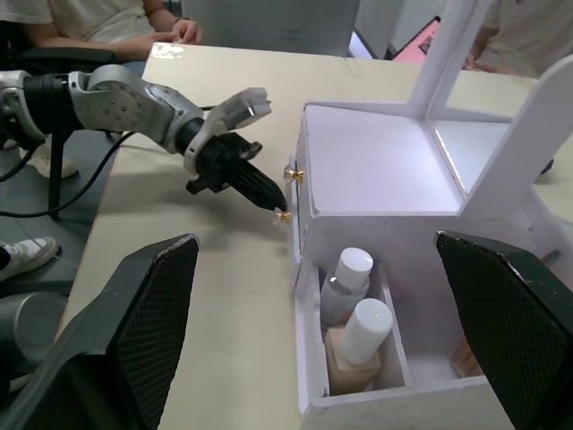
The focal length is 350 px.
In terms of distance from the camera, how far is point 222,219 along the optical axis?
396 mm

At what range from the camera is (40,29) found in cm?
93.9

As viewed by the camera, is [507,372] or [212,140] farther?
[212,140]

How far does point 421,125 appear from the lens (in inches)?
14.22

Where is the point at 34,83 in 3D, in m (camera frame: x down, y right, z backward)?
(-0.120, -0.237, -0.327)

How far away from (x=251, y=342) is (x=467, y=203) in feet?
0.684

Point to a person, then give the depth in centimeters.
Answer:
(90,13), 100.6 centimeters

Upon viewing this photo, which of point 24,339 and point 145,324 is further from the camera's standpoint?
point 24,339

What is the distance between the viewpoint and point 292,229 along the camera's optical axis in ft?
1.121

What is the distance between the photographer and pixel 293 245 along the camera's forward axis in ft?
1.082

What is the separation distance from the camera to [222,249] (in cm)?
36.7

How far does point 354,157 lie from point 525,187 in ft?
0.431

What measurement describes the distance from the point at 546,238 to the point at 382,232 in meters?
0.126

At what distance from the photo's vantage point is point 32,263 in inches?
43.01

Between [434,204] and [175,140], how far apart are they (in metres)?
0.264

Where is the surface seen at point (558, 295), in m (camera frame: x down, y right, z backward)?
(0.016, 0.051, -0.065)

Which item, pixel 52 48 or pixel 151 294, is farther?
pixel 52 48

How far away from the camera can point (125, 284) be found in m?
0.065
